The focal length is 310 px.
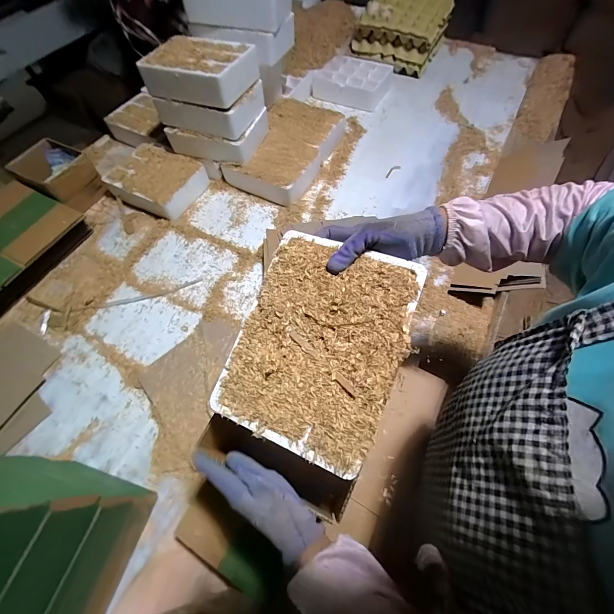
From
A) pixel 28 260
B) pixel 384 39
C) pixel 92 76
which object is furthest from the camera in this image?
pixel 92 76

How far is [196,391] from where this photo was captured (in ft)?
2.05

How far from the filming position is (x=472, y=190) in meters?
0.89

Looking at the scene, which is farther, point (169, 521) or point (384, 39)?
point (384, 39)

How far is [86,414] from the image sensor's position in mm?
639

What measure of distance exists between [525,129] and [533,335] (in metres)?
1.15

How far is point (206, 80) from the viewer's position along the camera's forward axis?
0.69 meters

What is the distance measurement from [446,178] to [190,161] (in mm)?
730

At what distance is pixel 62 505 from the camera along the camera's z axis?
1.156 feet

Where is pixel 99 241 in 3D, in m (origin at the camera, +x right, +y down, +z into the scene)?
(-0.567, -0.178, 0.848)

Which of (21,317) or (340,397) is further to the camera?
(21,317)

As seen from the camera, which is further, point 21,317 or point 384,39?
point 384,39

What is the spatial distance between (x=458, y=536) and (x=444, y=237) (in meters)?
0.29

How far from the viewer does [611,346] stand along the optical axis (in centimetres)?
21.8

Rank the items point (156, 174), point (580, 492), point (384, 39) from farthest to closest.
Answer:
point (384, 39) > point (156, 174) > point (580, 492)

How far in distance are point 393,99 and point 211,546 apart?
1.33 metres

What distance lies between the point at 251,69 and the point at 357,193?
1.422 ft

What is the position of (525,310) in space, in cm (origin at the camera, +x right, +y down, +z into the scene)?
(106.1, 1.6, 150.1)

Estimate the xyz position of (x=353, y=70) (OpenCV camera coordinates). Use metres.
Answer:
(0.158, -0.809, 1.058)

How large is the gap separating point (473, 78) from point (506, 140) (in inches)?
13.16

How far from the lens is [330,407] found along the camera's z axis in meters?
0.33

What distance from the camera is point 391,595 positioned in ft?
0.98

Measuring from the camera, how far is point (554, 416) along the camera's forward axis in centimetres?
21.9
